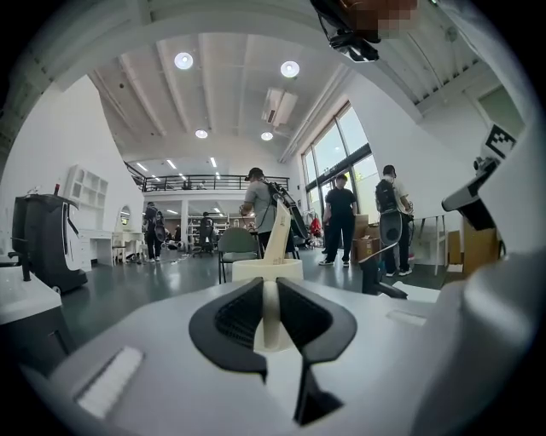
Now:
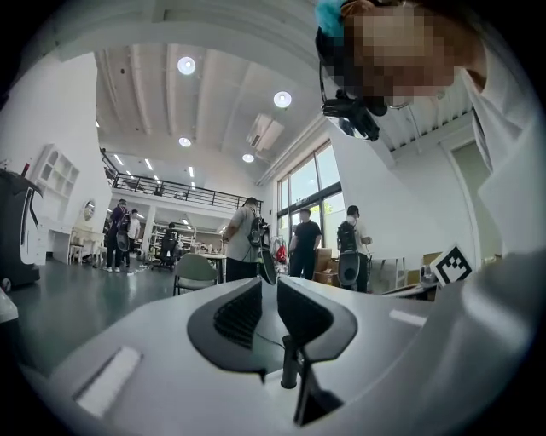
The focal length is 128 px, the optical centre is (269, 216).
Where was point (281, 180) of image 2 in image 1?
[305, 152]
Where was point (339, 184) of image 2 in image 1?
[367, 146]
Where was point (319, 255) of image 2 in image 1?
[356, 222]
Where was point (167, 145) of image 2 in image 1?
[185, 141]
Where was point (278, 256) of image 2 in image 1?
[312, 230]
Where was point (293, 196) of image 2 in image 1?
[320, 166]
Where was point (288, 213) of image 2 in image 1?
[317, 185]
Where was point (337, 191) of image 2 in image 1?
[366, 153]
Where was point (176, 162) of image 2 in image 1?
[196, 155]
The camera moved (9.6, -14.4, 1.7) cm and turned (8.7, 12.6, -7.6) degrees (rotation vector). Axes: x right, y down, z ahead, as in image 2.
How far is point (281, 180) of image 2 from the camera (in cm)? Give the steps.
In image 1: (305, 152)
Lens distortion: small
With the camera's turn undone = (305, 152) rotated by (-8.7, -12.6, 7.6) degrees = (281, 180)
Disparity in x = 281 − 281 = 0 px, too small to triangulate
Estimated depth ≈ 654.8 cm
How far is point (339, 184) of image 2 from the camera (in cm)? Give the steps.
In image 1: (367, 146)
Lens distortion: too large to triangulate
Estimated depth ≈ 341.0 cm
